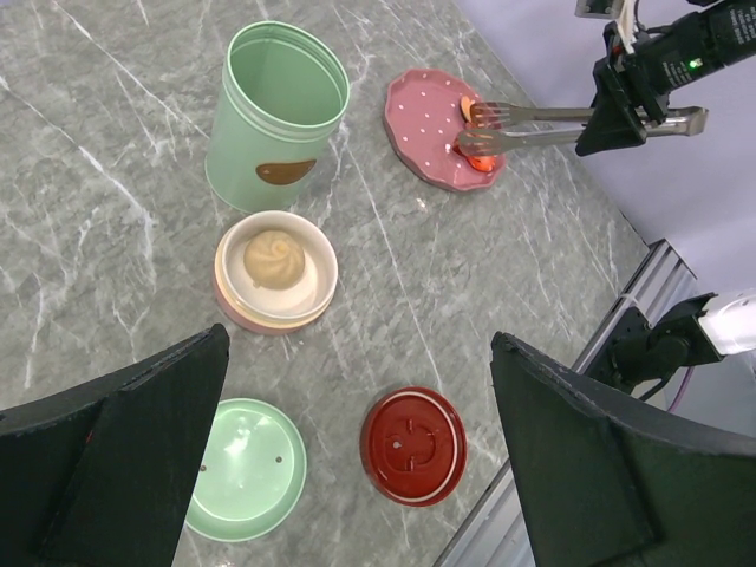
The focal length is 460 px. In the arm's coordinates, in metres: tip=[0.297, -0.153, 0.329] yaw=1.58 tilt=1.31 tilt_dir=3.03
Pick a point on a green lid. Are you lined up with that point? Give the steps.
Green lid: at (251, 481)
Spot straight below the gripper: (230, 429)
Error right in the picture ≈ 0.024 m
Error up in the picture ≈ -0.041 m
Picture right, in the arm's axes = (cos(yaw), sin(yaw)) = (cos(1.58), sin(1.58)) = (-0.009, 1.000)
Picture up, in the arm's axes = (-sin(yaw), cos(yaw)) = (-1.000, -0.009)
Move = error right × picture right + error up × picture up = 0.024 × (-0.009, 1.000) + (-0.041) × (-1.000, -0.009) = (0.041, 0.024) m
Goal = tip + move = (0.297, -0.153) + (0.041, 0.024) = (0.338, -0.129) m
Distance to move = √(0.041² + 0.024²) = 0.048 m
Lined up (within 0.02 m)? 0.048 ≥ 0.02, so no
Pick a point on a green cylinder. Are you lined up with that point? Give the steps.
Green cylinder: at (285, 91)
Spot straight below the gripper: (230, 429)
Error right in the picture ≈ -0.001 m
Error up in the picture ≈ 0.315 m
Picture right, in the arm's axes = (cos(yaw), sin(yaw)) = (cos(1.58), sin(1.58)) = (-0.009, 1.000)
Picture up, in the arm's axes = (-sin(yaw), cos(yaw)) = (-1.000, -0.009)
Move = error right × picture right + error up × picture up = -0.001 × (-0.009, 1.000) + 0.315 × (-1.000, -0.009) = (-0.315, -0.004) m
Goal = tip + move = (0.297, -0.153) + (-0.315, -0.004) = (-0.018, -0.157) m
Distance to move = √((-0.315)² + (-0.004)²) = 0.315 m
Lined up (within 0.02 m)? 0.315 ≥ 0.02, so no
